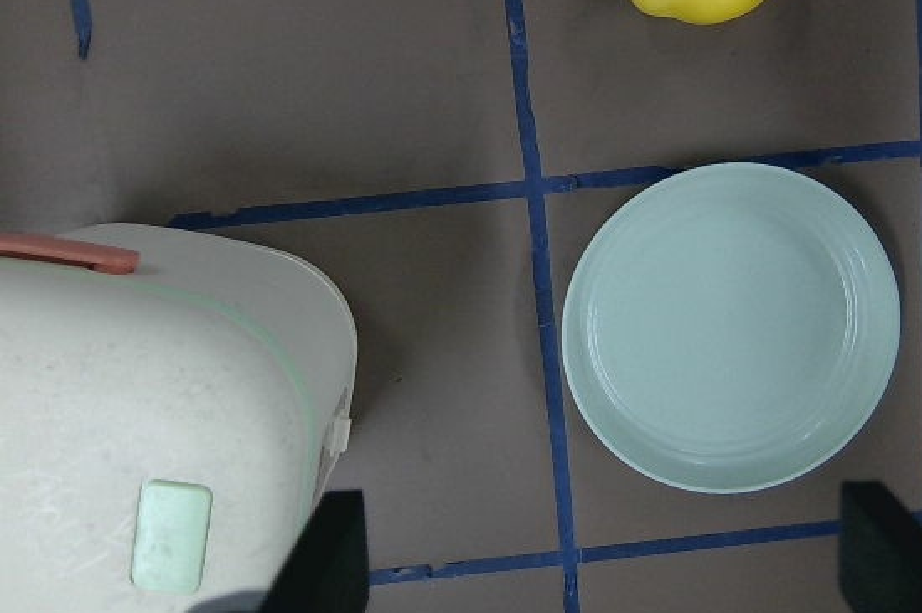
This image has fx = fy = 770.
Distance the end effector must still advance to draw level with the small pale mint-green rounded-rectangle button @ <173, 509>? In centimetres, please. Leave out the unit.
12.6
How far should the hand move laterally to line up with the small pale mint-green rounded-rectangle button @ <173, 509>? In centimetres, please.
left by 15.0
